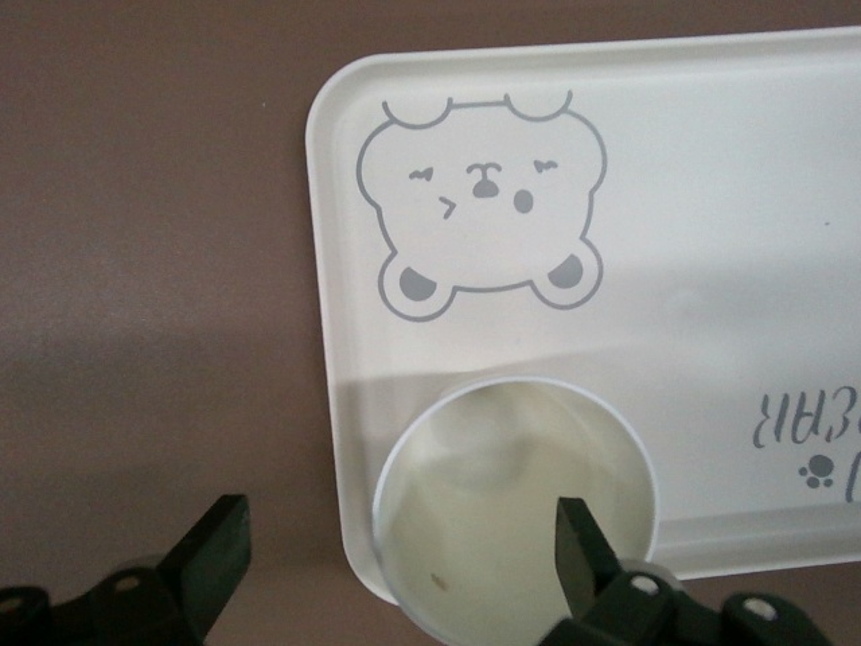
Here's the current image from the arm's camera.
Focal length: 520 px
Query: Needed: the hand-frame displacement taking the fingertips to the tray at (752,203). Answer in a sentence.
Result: The move that takes the tool tip to the tray at (752,203), in its own frame, is 5.8 in to the right, 4.3 in up and 2.6 in forward.
